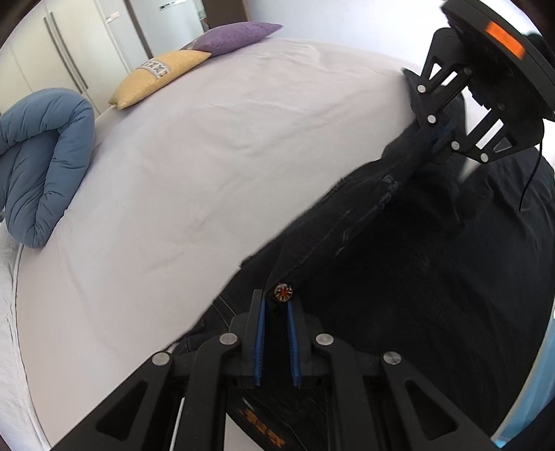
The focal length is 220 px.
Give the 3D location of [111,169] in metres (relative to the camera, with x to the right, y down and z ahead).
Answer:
(-0.446, -0.156, 0.466)

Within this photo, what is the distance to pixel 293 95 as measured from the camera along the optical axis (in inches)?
17.63

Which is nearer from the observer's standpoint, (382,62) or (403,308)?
(403,308)

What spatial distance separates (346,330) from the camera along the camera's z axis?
15.4 cm

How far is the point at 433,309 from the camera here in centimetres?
15.3

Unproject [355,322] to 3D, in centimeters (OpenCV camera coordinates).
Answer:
(6.2, 7.6, 15.8)

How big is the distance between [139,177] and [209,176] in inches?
7.44

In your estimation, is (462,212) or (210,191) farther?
(210,191)

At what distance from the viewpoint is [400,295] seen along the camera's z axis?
0.541 ft

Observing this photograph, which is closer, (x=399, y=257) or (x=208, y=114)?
(x=399, y=257)

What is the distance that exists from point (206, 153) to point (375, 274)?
35.4 centimetres

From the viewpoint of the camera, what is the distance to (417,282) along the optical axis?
0.551 ft

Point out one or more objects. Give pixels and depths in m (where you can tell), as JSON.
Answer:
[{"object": "small metal button", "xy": [282, 291]}, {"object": "black pants", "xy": [402, 278], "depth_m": 0.172}, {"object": "yellow cushion", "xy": [159, 78], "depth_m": 0.731}, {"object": "purple cushion", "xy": [239, 38]}, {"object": "white bed sheet", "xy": [202, 161], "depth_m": 0.378}, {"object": "rolled blue duvet", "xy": [35, 168]}]

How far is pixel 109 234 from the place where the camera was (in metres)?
0.338

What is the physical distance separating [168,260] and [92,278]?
189 millimetres

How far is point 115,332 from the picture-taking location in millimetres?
235

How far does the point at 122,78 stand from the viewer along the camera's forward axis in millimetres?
1601

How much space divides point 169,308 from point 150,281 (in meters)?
0.057
